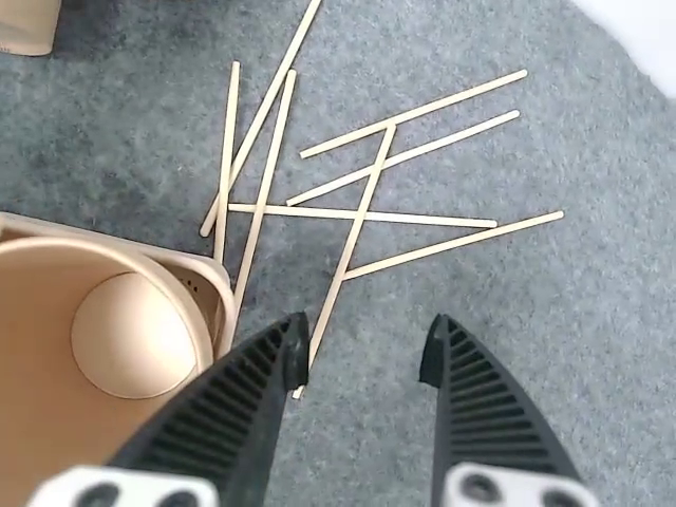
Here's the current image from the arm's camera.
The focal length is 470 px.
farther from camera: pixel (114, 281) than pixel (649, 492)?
Nope
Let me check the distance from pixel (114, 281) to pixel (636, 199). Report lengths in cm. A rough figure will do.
39
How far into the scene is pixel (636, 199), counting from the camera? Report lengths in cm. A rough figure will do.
39
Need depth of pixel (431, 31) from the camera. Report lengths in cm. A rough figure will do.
35
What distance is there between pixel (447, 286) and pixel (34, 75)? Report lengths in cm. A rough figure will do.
29
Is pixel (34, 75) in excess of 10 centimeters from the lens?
Yep
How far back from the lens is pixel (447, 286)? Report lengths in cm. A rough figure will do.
34
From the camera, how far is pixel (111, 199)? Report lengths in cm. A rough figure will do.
28
